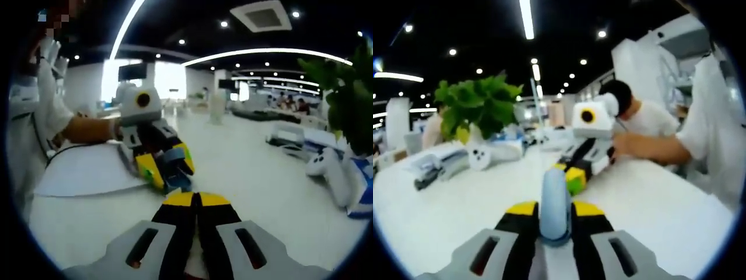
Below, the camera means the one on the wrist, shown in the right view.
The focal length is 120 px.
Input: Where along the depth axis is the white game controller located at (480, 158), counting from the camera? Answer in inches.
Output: Somewhere near 10.0 inches.
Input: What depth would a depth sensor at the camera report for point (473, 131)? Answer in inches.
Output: 11.6 inches.
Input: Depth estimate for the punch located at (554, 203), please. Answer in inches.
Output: Its depth is about 3.4 inches.
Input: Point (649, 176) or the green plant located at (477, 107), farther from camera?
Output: I'd go with the green plant located at (477, 107).
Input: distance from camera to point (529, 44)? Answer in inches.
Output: I'd say 91.3 inches.
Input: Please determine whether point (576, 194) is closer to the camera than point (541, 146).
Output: Yep.
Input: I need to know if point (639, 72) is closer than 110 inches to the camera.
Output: Yep.
